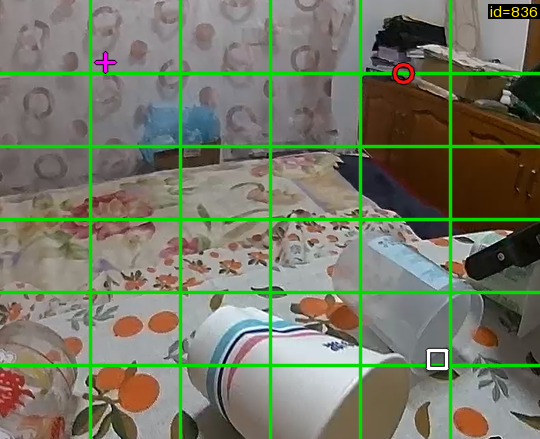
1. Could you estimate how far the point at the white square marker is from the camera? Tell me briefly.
Its depth is about 224mm.
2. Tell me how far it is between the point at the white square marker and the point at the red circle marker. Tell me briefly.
2042mm or so.
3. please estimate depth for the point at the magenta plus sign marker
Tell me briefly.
The point at the magenta plus sign marker sits about 1776mm away.
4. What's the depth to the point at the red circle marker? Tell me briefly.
About 1998mm.
